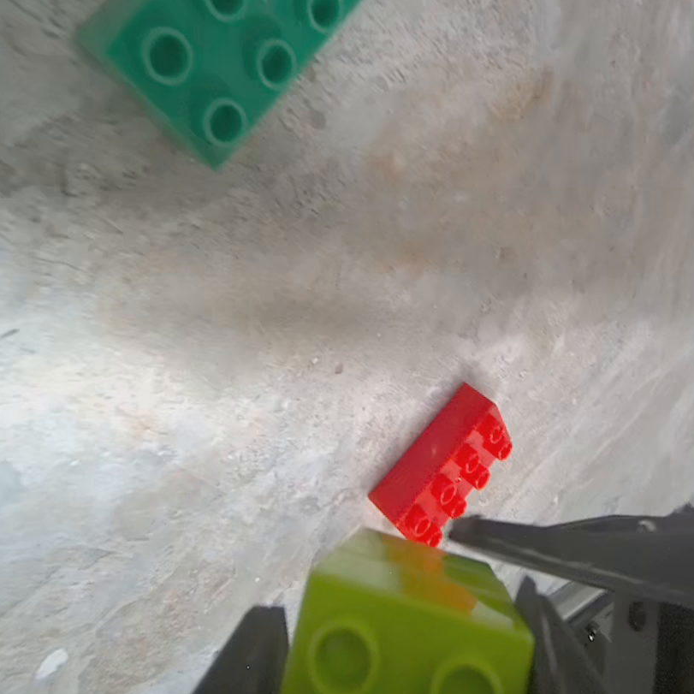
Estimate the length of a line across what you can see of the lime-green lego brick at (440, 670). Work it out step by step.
Real span ≈ 2.9 cm
Endpoints: (290, 651), (526, 681)
Span in pixels = √((526 - 290)² + (681 - 651)²) = 238 px
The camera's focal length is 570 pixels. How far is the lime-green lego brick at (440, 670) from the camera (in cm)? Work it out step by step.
Distance from the camera = focal length × real span / span in pixels = 570 × 2.9 / 238 = 6.9 cm
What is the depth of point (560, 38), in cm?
20.4
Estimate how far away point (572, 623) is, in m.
0.17
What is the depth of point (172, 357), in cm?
15.4
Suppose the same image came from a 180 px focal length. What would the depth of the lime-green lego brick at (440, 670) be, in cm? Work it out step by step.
Distance from the camera = focal length × real span / span in pixels = 180 × 2.9 / 238 = 2.2 cm
